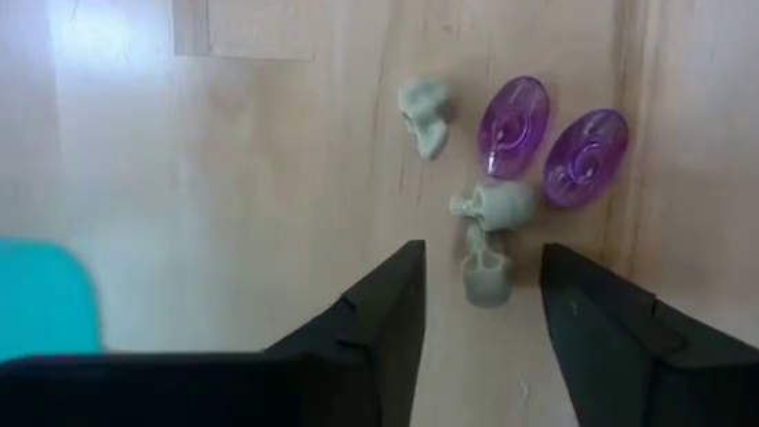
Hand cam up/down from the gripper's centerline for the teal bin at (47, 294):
down
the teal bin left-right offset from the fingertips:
left: 0.129 metres
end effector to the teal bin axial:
0.016 metres
